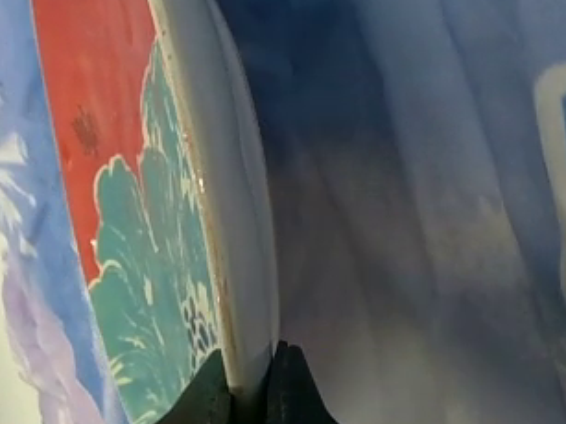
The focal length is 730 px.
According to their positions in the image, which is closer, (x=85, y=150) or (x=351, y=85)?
(x=351, y=85)

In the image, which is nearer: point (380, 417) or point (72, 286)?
point (380, 417)

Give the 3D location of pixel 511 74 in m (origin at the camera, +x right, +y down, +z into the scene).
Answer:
(0.047, -0.028, 0.151)

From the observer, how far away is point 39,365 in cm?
45.2

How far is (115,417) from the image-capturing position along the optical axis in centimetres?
36.2

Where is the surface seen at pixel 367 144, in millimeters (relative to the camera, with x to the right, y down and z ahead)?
(21, -17, 185)

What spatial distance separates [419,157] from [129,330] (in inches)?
4.03

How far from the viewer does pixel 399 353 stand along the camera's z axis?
0.623 feet

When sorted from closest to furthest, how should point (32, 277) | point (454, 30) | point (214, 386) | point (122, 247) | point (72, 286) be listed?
point (214, 386)
point (454, 30)
point (122, 247)
point (72, 286)
point (32, 277)

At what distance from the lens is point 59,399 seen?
0.436 metres

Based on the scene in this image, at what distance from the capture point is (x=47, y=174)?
37.9 centimetres

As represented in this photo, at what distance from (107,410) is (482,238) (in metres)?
0.267

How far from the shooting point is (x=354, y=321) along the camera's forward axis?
0.200 metres

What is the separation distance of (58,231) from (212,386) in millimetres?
291

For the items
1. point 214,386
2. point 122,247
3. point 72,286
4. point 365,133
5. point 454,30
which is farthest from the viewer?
point 72,286

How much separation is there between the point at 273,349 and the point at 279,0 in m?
0.108

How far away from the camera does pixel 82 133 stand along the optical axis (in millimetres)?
219

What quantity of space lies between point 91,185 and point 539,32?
5.24 inches

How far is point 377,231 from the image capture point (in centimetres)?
18.8

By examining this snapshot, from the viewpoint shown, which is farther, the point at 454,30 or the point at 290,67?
the point at 290,67

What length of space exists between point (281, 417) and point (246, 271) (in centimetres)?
3.0

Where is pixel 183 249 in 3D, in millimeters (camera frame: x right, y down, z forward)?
(-24, 9, 173)

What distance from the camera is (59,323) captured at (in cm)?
40.8
